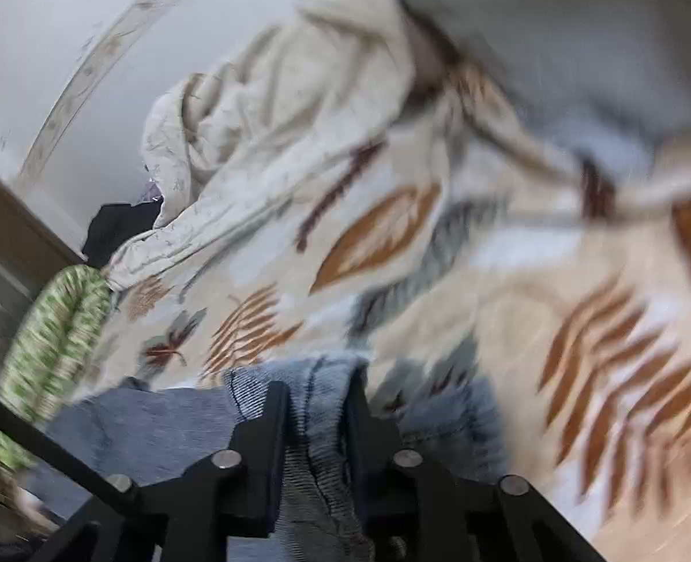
Prompt: Find a green cloth and give the pixel. It may not be in the frame, in which case answer "missing".
Response: x=54, y=332

Prompt: Estimate the distance from the camera to the cream cloth at x=255, y=107. Round it. Don't use digits. It may not be in the frame, in which case answer "missing".
Response: Fifty-nine centimetres

Prompt: I'd like the distance from the camera to the sheet at x=485, y=310. Round it. Don't use digits. It may not be in the frame, in which case answer "missing".
Response: Twenty-two centimetres

